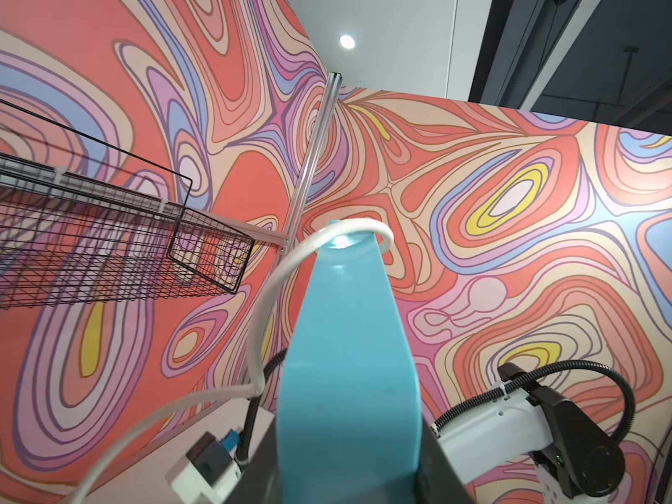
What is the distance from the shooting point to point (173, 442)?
1.998ft

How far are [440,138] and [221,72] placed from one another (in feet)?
1.828

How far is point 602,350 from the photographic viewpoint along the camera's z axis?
63.5cm

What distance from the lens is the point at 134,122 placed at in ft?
1.396

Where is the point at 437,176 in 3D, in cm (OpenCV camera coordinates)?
(28.1, -19.4, 76.3)

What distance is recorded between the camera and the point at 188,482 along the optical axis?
251 millimetres

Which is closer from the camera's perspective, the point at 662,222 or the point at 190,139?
the point at 190,139

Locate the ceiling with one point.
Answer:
(397, 43)

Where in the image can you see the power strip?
(350, 371)

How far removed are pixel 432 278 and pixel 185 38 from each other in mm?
702

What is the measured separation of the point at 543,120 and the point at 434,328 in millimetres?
569

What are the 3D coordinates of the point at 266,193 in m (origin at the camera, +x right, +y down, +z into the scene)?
(-0.182, -0.147, 0.756)

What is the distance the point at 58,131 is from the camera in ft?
1.152

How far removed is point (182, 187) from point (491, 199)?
0.713 metres

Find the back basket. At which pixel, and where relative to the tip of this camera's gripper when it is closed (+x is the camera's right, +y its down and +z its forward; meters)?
(69, 245), offset (-0.364, -0.058, 0.297)

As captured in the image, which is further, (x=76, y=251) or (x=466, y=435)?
(x=76, y=251)

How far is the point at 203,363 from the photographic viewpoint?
70.9cm

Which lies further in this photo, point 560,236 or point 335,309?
point 560,236

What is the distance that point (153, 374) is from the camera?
0.579m

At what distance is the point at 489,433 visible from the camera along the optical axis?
330mm
